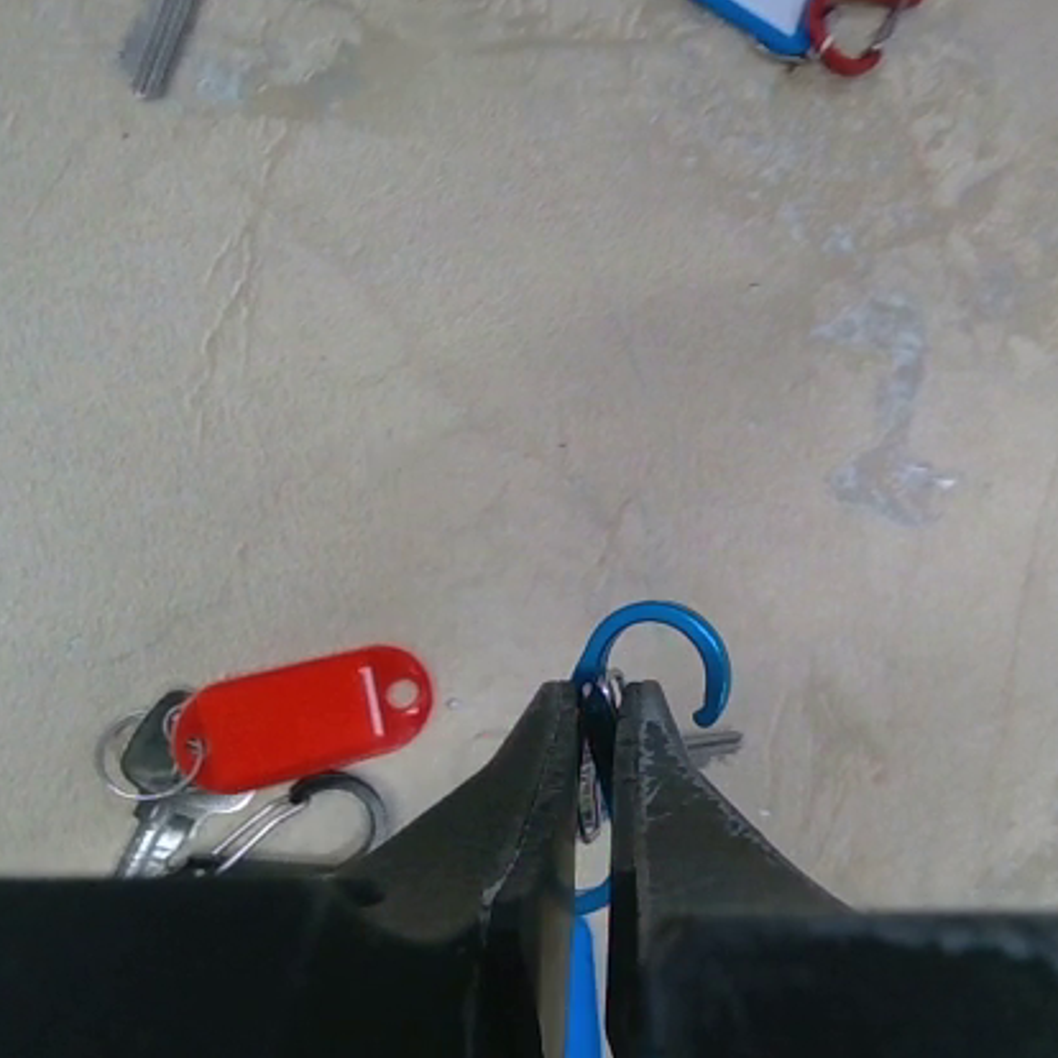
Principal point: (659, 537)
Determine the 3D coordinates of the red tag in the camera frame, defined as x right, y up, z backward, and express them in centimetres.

(-7.7, -3.7, -18.8)

